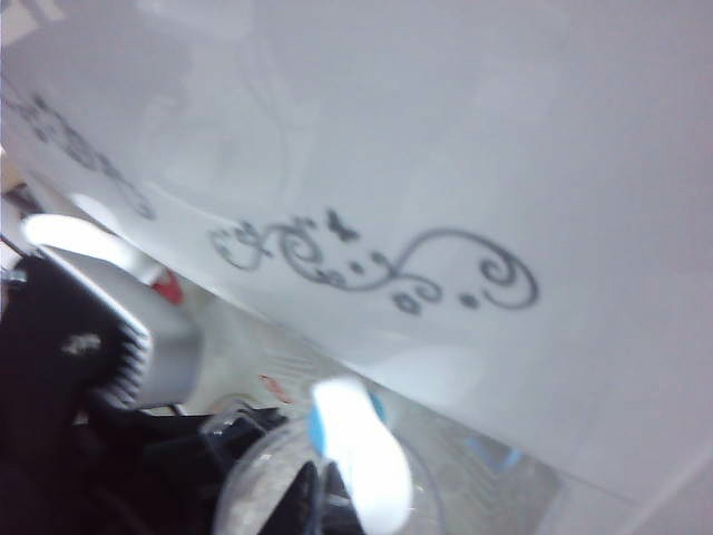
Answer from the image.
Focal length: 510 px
- Tell me the distance from the viewpoint to the surface at (431,70). In millimeters, please. Format: JSON
- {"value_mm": 65}
- Is the surface at (19,362) less than 360 mm out from the lens? Format: JSON
- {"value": true}
- Which is farther from the spot the photo was taken from, the surface at (67,498) or the surface at (237,69)? Format: JSON
- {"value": "surface at (67,498)"}
- Tell me the distance from the camera to the surface at (399,155). In millimeters, please. Format: JSON
- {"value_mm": 77}
- Which has the larger depth value, the surface at (284,137) or the surface at (386,434)? Format: JSON
- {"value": "surface at (386,434)"}
- distance the surface at (399,155) and the surface at (284,137)
In millimeters, please. Format: JSON
- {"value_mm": 24}
- how far between the surface at (431,70) and the surface at (237,69)
In millimeters, please. Format: JSON
- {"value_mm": 37}
